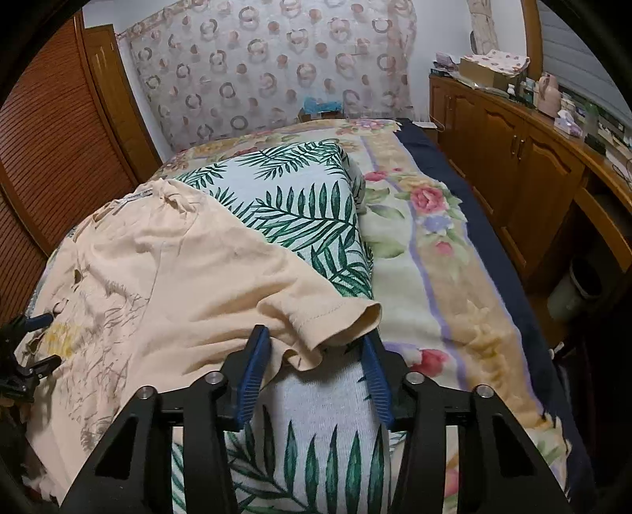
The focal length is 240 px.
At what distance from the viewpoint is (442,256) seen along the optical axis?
0.464m

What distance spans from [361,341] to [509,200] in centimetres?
124.6

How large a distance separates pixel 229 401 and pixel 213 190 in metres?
0.224

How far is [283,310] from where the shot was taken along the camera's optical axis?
115 mm

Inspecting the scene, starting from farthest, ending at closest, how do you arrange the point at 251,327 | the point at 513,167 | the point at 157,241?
the point at 513,167 → the point at 157,241 → the point at 251,327

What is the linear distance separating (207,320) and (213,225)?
0.269ft

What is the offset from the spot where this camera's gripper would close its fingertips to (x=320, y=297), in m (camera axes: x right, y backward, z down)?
(0.002, 0.013, -0.024)

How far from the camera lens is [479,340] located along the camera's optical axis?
338 millimetres

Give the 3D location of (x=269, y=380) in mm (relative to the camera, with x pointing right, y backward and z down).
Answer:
(-21, -104, 51)

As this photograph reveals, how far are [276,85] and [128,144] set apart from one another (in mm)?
1184

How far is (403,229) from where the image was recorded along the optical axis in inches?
20.83

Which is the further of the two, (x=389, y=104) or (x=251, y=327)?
(x=389, y=104)

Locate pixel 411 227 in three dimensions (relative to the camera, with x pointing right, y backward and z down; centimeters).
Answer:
(22.4, -53.0, -9.8)

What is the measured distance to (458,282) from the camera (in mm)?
420

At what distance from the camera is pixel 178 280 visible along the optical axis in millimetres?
150

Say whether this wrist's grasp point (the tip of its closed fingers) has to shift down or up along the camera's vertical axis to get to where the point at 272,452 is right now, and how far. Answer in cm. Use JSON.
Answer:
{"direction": "down", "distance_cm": 4.1}

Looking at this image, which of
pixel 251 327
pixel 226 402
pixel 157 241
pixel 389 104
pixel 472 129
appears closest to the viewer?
pixel 226 402

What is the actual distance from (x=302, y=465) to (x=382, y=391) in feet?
0.157

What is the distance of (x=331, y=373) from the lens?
0.337 ft

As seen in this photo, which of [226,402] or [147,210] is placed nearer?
[226,402]

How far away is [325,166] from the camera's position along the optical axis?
0.218m

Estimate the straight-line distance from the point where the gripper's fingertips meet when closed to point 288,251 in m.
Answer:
0.054

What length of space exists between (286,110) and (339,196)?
183.8 cm

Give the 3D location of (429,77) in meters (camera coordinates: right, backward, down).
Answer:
(0.882, -1.277, -1.472)

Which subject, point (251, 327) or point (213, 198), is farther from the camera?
point (213, 198)

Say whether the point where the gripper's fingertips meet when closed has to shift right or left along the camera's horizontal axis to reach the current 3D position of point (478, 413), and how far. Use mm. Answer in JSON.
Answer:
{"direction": "right", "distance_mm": 50}

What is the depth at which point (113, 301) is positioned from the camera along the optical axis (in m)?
0.151
